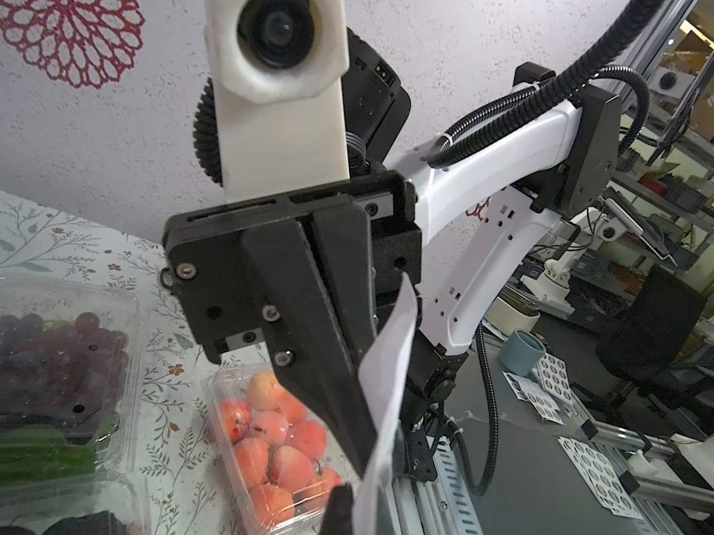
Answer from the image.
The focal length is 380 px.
distance camera the purple box at (16,363)
[centimetres] Answer in a sentence.

It's roughly 30.2 cm from the lens.

Answer this for the image: the surface at (447,211) closer to the camera than the surface at (242,50)?

no

Estimate how far from the lens the surface at (470,15) is. [centimetres] Tell me briefly.

Somewhere near 61.7 cm.

How far into the scene is the surface at (115,41), counting from the camera? [centimetres] Answer in a sentence.

That's 58.6 cm.

What's the z-distance of the surface at (15,29) from the camera? [centimetres] Tell me briefly.

Approximately 56.5 cm.

